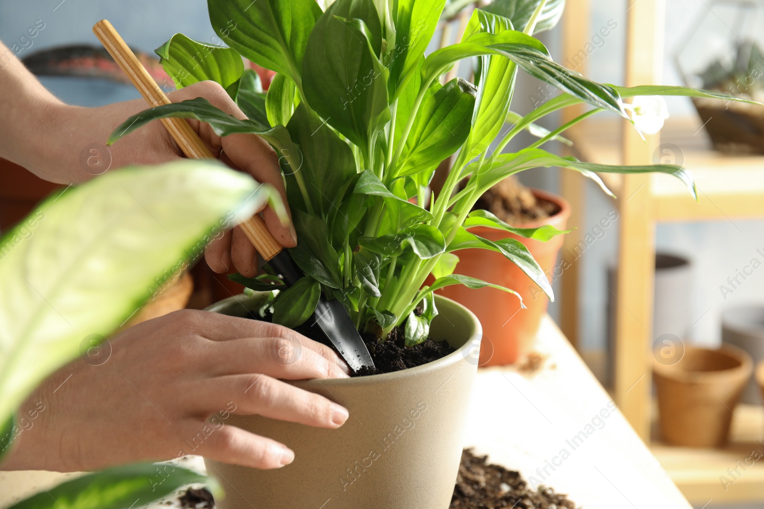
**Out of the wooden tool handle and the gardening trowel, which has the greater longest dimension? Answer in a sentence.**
The bigger of the two, the wooden tool handle or the gardening trowel, is the gardening trowel.

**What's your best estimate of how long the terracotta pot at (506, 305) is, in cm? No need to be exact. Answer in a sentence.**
Along its longest axis, the terracotta pot at (506, 305) measures 14 cm.

